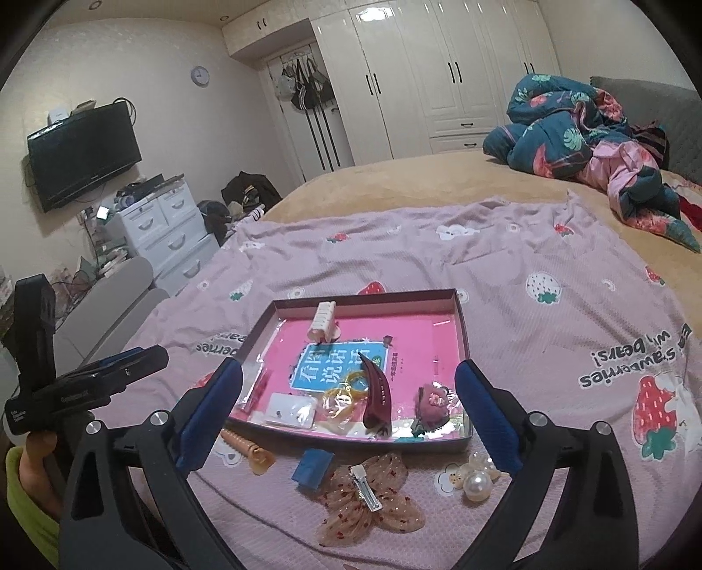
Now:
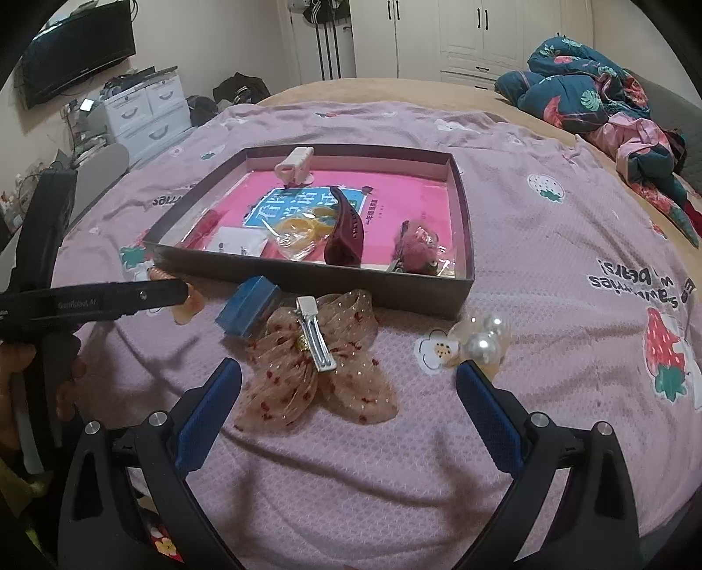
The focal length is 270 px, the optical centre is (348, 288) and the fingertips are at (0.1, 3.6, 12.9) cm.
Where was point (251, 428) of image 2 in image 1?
[331, 544]
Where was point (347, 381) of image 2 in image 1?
[390, 513]
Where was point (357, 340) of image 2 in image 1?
[394, 487]
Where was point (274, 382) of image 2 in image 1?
[344, 520]
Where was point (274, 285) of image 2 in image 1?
[331, 454]
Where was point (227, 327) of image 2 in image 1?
[303, 485]
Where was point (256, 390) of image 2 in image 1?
[332, 524]
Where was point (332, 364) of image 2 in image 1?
[380, 506]
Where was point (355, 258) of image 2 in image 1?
[387, 423]
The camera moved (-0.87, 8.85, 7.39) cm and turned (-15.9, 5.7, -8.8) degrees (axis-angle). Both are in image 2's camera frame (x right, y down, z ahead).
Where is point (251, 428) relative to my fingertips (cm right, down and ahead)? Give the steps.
In image 1: (331, 544)
Lens distortion: too large to triangulate
Depth by eye ≈ 13.2 cm
Right of the camera ≈ -5.5 cm
Down from the camera ≈ 8.0 cm
From the fingertips = (right, down, depth) − fingertips = (-5.5, 8.0, 13.2) − (0.1, 3.6, 12.9) = (-5.6, 4.4, 0.3) cm
Between the fingers? no
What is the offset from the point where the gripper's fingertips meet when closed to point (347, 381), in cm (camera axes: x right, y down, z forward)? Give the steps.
In image 1: (390, 513)
Lens distortion: too large to triangulate
Depth by eye ≈ 13.9 cm
Right of the camera ≈ -0.1 cm
Down from the camera ≈ 5.0 cm
From the fingertips = (right, down, depth) − fingertips = (-0.1, 5.0, 13.9) − (0.1, 3.6, 12.9) = (-0.2, 1.4, 1.0) cm
Between the fingers? maybe
